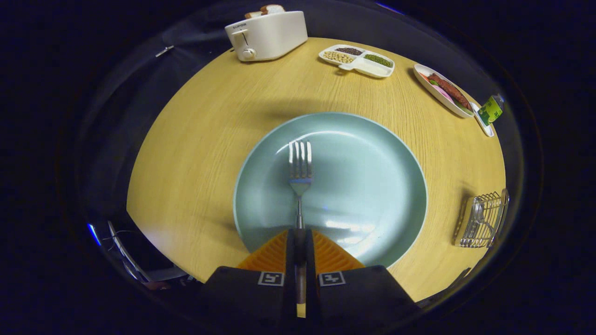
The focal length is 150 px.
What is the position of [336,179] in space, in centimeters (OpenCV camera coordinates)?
(3.7, 0.7, 16.1)

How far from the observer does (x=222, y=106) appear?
22.4 cm

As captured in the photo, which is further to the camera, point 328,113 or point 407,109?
point 407,109

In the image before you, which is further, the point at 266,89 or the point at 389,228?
the point at 266,89

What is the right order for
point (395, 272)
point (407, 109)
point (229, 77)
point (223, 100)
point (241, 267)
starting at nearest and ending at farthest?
point (241, 267), point (395, 272), point (407, 109), point (223, 100), point (229, 77)

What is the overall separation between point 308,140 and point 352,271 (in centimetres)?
15.4

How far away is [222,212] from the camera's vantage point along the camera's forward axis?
162 mm

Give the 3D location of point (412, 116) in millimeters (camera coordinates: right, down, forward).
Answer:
(183, -110, 187)

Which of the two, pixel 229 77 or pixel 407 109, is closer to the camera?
pixel 407 109

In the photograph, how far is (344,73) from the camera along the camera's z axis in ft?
0.746

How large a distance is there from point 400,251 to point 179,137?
38.8 cm

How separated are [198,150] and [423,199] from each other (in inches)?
12.23

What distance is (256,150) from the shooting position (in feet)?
0.500

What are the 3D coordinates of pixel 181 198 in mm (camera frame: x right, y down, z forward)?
(-179, 42, 172)

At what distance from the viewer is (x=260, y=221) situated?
0.148 metres

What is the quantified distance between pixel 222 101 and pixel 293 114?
0.499 ft

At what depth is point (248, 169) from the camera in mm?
151

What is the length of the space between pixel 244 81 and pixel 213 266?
375mm

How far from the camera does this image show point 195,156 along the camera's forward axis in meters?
0.193

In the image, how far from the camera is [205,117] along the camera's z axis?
0.221m

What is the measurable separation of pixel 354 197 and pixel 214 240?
0.178m

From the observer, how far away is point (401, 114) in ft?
0.620

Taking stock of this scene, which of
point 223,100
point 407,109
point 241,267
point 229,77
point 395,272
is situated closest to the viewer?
point 241,267
